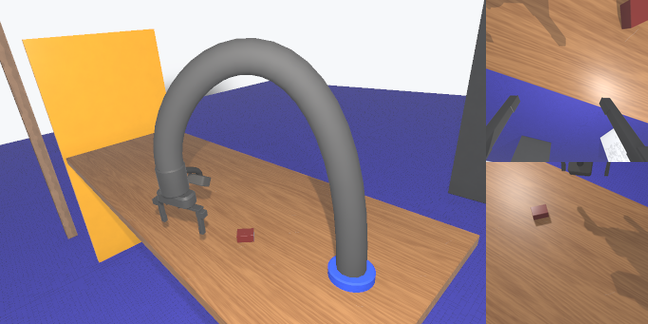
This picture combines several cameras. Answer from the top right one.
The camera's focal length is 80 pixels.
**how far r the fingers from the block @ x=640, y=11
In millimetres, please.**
Around 142 millimetres, I'd say.

